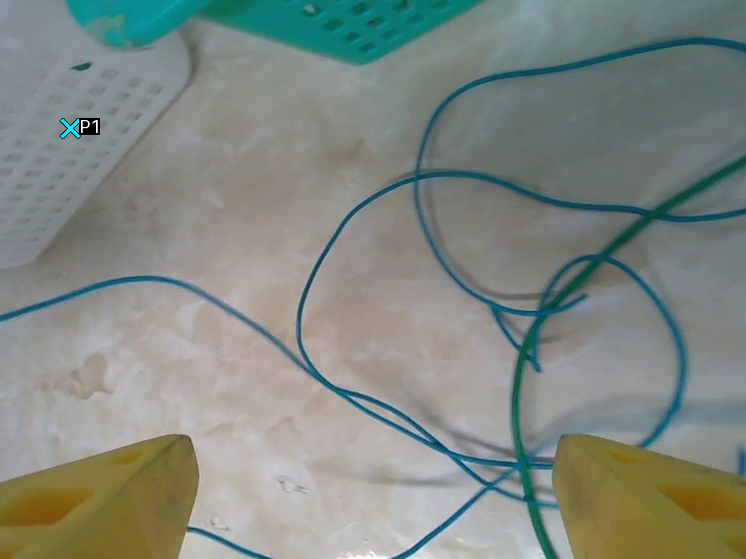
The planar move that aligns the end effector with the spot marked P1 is 14.8 centimetres left and 4.5 centimetres up.
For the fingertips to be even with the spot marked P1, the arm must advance 16.4 centimetres.
